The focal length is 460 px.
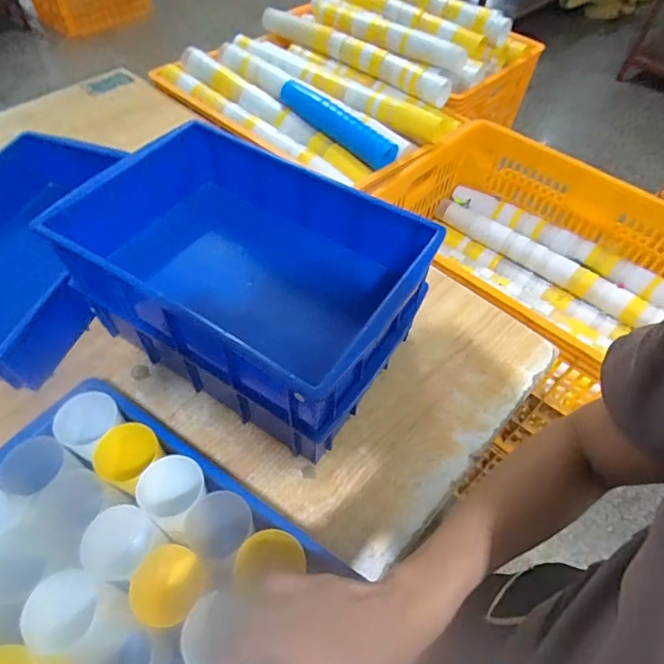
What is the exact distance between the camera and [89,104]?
43.34 inches

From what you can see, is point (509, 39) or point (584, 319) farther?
point (509, 39)

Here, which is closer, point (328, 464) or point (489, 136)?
point (328, 464)

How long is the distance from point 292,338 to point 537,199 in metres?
0.863

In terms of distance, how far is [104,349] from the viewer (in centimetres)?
67.9

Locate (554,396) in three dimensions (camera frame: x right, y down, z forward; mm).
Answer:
(402, 117, 825)

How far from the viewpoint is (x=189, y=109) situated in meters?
1.070

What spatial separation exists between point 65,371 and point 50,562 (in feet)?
0.945

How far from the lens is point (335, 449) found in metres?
0.597

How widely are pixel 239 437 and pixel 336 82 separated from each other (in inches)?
36.46

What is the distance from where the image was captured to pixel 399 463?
23.14 inches

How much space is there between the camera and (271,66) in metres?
1.119

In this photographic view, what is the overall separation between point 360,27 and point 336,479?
1.333m

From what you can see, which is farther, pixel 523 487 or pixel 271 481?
pixel 271 481

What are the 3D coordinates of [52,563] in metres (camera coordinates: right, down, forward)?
(-0.272, 0.227, 0.450)

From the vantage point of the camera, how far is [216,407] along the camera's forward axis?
0.630 metres

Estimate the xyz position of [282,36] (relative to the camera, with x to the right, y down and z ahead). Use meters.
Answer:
(-0.149, -0.890, 1.378)

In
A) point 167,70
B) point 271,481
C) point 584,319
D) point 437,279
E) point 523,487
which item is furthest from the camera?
point 167,70

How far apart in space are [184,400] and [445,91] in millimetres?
1001

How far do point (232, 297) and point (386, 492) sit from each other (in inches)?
12.52

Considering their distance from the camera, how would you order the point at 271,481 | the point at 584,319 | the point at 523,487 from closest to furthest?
the point at 523,487 → the point at 271,481 → the point at 584,319

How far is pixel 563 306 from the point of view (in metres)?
1.081

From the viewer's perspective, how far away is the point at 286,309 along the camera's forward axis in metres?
0.617
